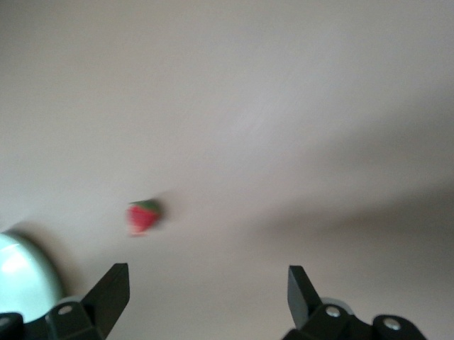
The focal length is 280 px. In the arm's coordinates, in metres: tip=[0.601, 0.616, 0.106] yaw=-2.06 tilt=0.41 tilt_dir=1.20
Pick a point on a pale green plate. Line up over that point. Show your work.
Pale green plate: pixel (25, 280)
Where the gripper would land: (260, 216)
Error right in the image ≈ -0.354 m
Error up in the image ≈ -0.137 m
Image right, in the arm's axes = (cos(yaw), sin(yaw)) = (cos(-2.06), sin(-2.06)) = (-0.470, -0.883)
Image up, in the arm's axes = (-sin(yaw), cos(yaw)) = (0.883, -0.470)
Move = error right × image right + error up × image up = -0.354 × (-0.470, -0.883) + (-0.137) × (0.883, -0.470) = (0.045, 0.377) m
Target = tip + move = (0.601, 0.616) + (0.045, 0.377) = (0.646, 0.993) m
Length of the move = √(0.045² + 0.377²) = 0.380 m
Lined up before the move (within 0.02 m)? 0.380 ≥ 0.02, so no
